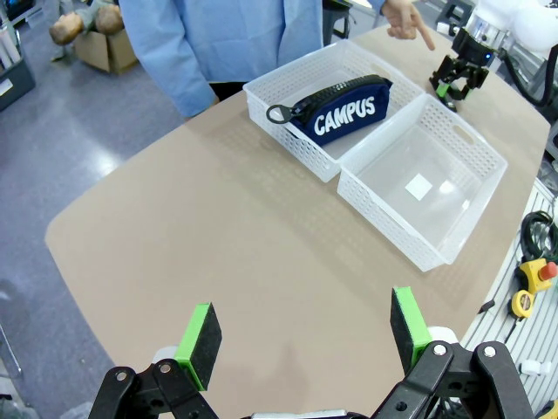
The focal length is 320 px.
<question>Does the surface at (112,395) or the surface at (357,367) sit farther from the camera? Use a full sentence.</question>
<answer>Comparing how far the surface at (112,395) and the surface at (357,367) are from the camera, the farther is the surface at (357,367).</answer>
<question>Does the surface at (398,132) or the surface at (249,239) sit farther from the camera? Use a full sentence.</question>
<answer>Comparing how far the surface at (398,132) and the surface at (249,239) are from the camera, the farther is the surface at (398,132).</answer>
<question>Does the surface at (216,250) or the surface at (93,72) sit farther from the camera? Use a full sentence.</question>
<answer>Comparing how far the surface at (216,250) and the surface at (93,72) are from the camera, the farther is the surface at (93,72).</answer>
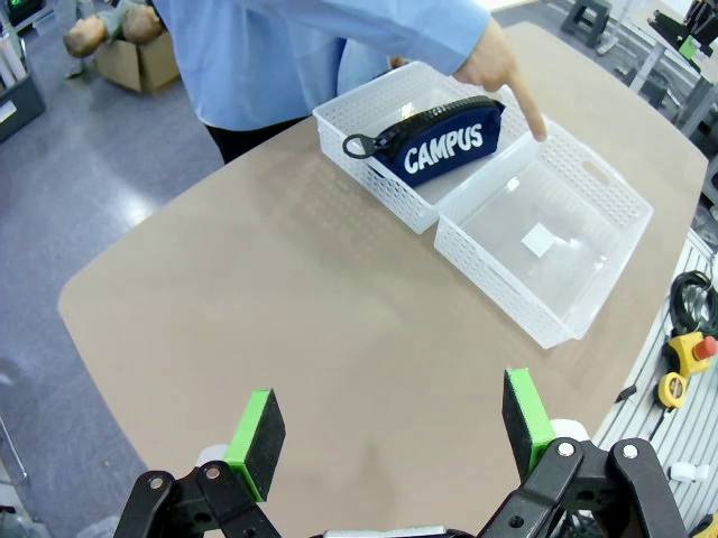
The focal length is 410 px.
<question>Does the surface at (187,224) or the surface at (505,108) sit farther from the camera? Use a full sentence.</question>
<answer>Comparing how far the surface at (187,224) and the surface at (505,108) are from the camera, the farther is the surface at (505,108).</answer>
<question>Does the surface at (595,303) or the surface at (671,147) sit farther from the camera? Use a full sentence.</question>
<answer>Comparing how far the surface at (595,303) and the surface at (671,147) are from the camera, the farther is the surface at (671,147).</answer>
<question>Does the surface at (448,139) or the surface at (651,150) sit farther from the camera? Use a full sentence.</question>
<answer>Comparing how far the surface at (448,139) and the surface at (651,150) are from the camera, the farther is the surface at (651,150).</answer>
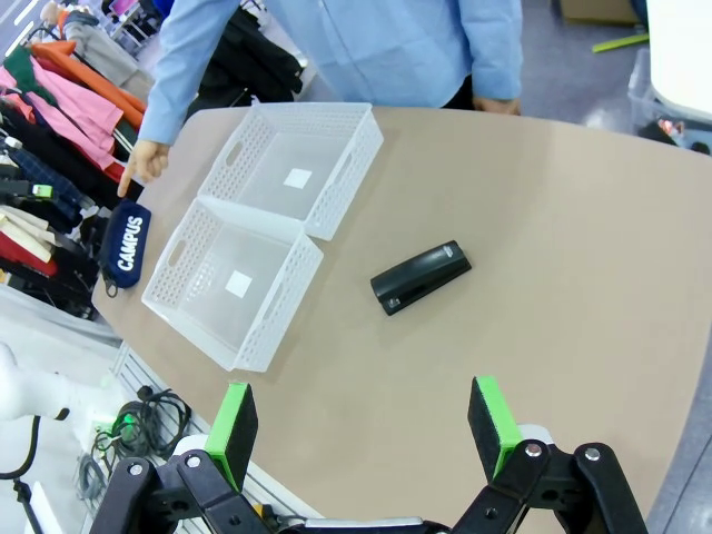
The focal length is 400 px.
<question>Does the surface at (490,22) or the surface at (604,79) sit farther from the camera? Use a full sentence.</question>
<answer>Comparing how far the surface at (490,22) and the surface at (604,79) are from the camera, the farther is the surface at (604,79).</answer>
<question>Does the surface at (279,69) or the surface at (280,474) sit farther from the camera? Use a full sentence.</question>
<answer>Comparing how far the surface at (279,69) and the surface at (280,474) are from the camera, the farther is the surface at (279,69).</answer>
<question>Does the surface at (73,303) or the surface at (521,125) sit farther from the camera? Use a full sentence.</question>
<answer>Comparing how far the surface at (73,303) and the surface at (521,125) are from the camera, the farther is the surface at (73,303).</answer>
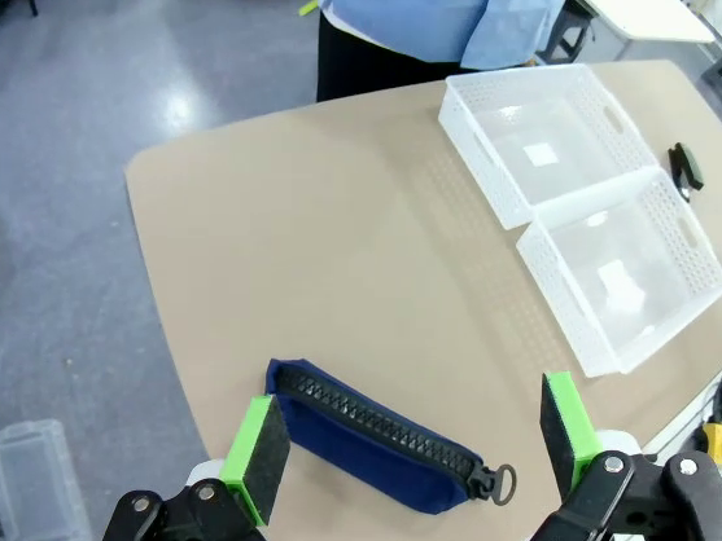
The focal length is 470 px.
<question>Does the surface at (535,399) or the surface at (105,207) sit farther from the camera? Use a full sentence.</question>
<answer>Comparing how far the surface at (535,399) and the surface at (105,207) are from the camera, the farther is the surface at (105,207).</answer>
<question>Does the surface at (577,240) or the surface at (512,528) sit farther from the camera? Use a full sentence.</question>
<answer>Comparing how far the surface at (577,240) and the surface at (512,528) are from the camera, the farther is the surface at (577,240).</answer>
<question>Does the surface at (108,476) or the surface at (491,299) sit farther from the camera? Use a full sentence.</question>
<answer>Comparing how far the surface at (108,476) and the surface at (491,299) are from the camera, the farther is the surface at (108,476).</answer>
